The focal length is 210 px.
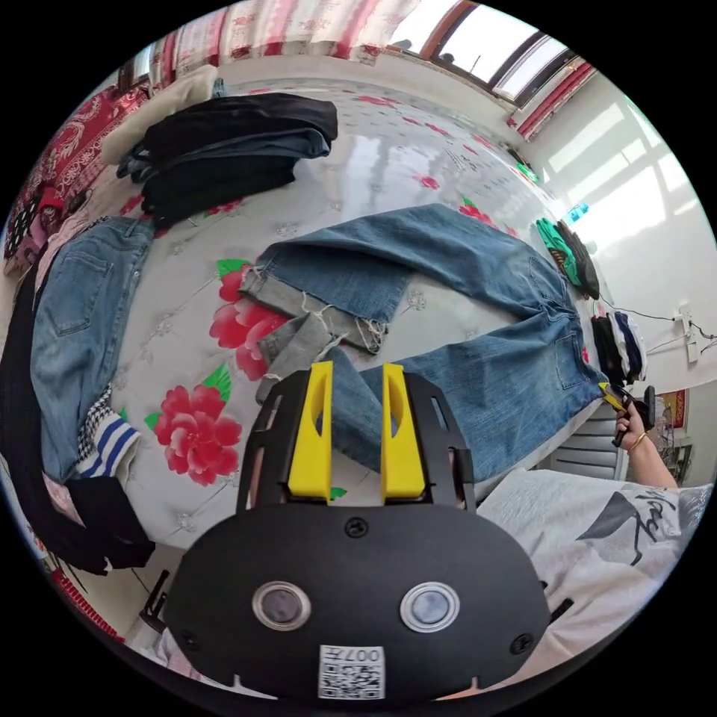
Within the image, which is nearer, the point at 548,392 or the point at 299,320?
the point at 299,320

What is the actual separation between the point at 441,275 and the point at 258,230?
0.991 ft

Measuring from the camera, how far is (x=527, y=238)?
485 millimetres

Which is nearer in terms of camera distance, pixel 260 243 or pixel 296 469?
pixel 296 469

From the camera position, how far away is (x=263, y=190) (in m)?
0.278

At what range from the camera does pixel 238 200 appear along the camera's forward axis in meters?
0.268

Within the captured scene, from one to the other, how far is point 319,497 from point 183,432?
0.251 meters

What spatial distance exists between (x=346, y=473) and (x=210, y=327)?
25.0 centimetres

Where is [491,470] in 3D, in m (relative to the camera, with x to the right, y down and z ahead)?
(0.205, 0.164, 0.265)

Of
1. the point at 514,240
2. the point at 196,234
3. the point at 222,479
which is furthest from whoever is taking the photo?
the point at 514,240

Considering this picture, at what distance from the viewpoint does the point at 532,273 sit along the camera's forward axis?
0.410 metres

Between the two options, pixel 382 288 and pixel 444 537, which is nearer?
pixel 444 537

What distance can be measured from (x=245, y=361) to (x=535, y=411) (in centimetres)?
50.3

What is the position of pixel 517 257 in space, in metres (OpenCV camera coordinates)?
(0.395, -0.271, 0.401)

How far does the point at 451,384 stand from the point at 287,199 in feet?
1.347

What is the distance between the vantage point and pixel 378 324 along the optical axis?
0.273 metres

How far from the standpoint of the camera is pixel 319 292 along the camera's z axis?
0.862ft

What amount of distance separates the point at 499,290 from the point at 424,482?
42.2 cm

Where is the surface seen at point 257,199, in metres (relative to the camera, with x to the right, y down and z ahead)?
(-0.183, -0.292, 0.276)

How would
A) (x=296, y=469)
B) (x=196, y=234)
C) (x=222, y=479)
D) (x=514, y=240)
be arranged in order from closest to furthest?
(x=296, y=469), (x=222, y=479), (x=196, y=234), (x=514, y=240)

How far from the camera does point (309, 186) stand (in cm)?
30.6

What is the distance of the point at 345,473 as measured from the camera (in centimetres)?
23.2

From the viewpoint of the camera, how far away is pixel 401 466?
6.8cm
